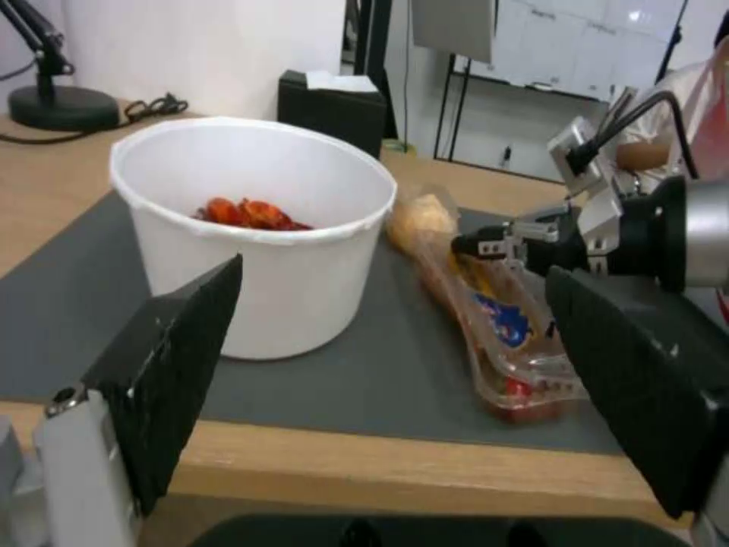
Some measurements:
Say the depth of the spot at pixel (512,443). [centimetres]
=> approx. 26 centimetres
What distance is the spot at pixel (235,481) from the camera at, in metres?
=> approx. 0.22 metres
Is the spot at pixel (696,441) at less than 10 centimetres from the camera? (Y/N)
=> Y
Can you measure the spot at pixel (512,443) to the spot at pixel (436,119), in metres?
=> approx. 2.86 metres
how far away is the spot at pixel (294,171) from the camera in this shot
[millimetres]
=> approx. 406 millimetres
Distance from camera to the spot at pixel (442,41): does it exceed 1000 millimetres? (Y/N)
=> Y
